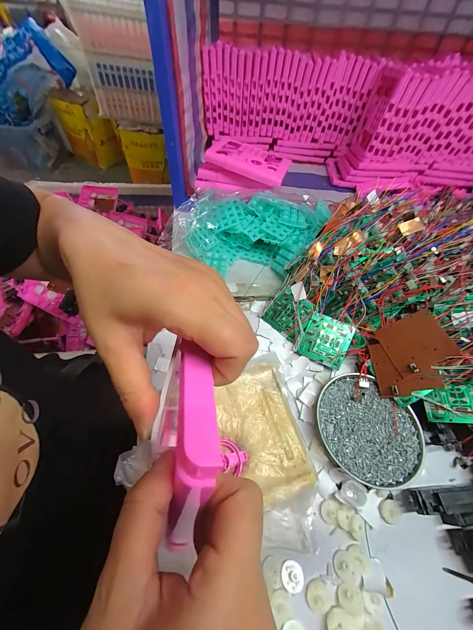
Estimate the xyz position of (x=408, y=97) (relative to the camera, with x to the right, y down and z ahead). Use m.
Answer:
(0.349, -0.442, 0.495)

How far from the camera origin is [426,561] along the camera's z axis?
0.879 ft

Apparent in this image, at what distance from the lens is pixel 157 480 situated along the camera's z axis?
122 mm

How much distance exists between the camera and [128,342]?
0.134 meters

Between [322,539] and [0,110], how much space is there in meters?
2.682

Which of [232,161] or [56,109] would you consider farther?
[56,109]

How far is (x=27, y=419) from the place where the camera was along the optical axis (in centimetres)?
20.4

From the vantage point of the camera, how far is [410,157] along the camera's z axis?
1.870 feet

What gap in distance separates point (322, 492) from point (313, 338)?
0.663ft

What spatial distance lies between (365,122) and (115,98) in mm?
1345

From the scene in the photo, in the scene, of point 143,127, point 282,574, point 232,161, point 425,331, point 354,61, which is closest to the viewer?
point 282,574

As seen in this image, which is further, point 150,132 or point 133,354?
point 150,132

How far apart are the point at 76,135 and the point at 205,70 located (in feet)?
5.739

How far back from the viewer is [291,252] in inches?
17.04

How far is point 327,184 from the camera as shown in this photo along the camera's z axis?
0.643 metres

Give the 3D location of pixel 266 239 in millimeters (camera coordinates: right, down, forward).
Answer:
(57, -142, 459)

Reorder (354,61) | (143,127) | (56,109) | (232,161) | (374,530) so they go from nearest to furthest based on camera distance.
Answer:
1. (374,530)
2. (232,161)
3. (354,61)
4. (143,127)
5. (56,109)

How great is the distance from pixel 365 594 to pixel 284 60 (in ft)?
3.073

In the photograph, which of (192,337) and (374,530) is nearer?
(192,337)

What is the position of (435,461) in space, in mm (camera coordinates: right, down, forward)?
(264, 195, 324)

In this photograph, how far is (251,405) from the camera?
31.9 cm

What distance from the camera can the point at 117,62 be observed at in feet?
3.737

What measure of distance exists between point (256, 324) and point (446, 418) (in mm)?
283
